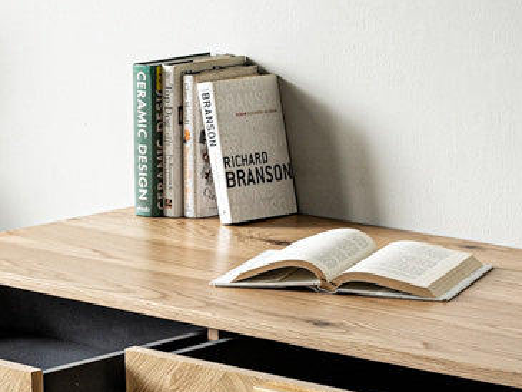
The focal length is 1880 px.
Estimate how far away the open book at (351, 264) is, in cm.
230.1
